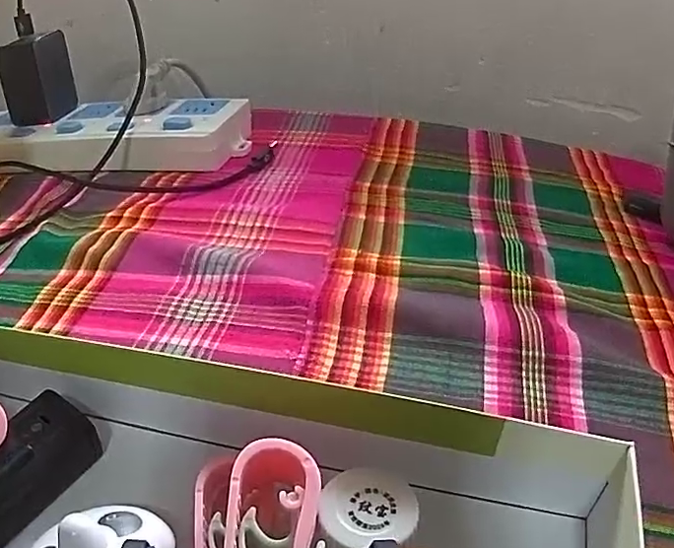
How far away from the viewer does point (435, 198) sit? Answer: about 13.4 inches
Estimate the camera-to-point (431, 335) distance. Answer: about 9.2 inches
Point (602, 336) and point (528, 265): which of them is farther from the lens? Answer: point (528, 265)
